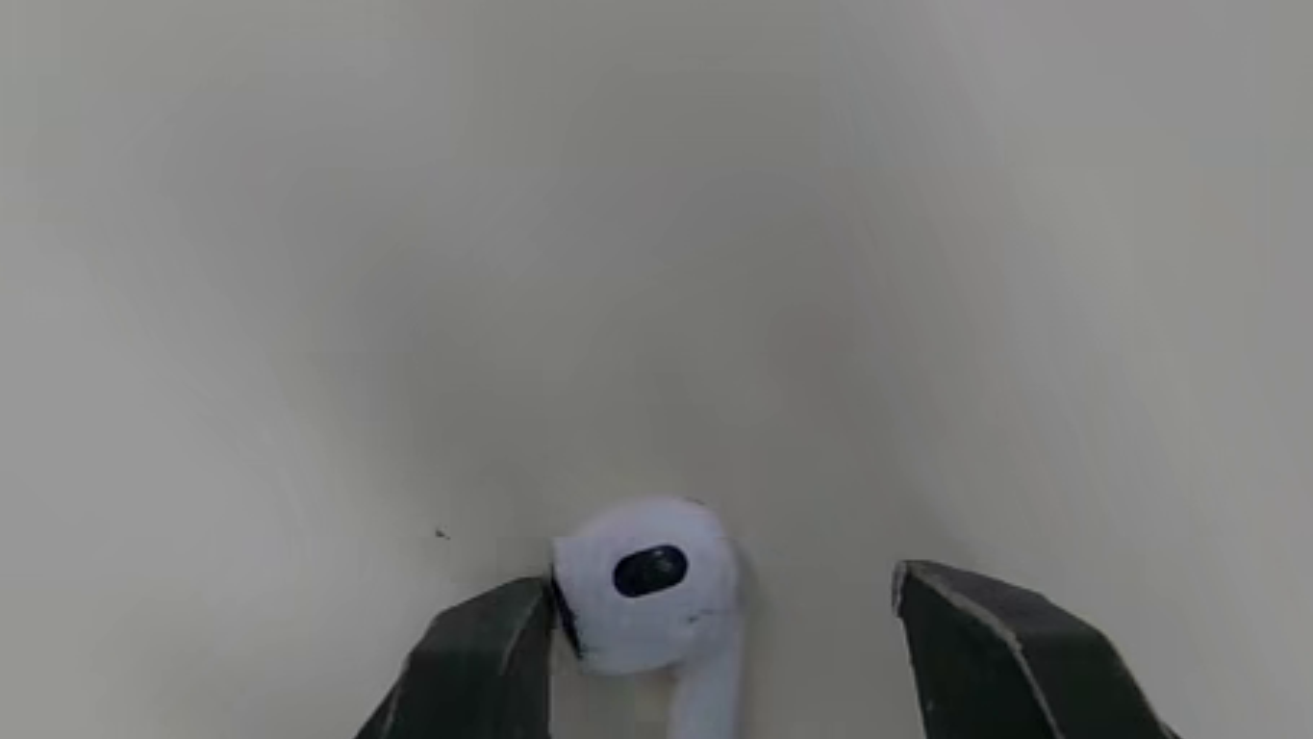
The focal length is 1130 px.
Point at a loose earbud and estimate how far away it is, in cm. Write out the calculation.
Position in the image: (642, 587)
Edges: (582, 661), (741, 653)
Size in pixels = √((741 − 582)² + (661 − 653)²) = 159 px
True size ≈ 1.5 cm
Distance = focal length × true size / size in pixels = 1130 × 1.5 / 159 = 10.7 cm
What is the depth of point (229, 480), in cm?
9.5
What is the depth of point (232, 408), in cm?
9.4
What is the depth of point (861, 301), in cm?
10.2
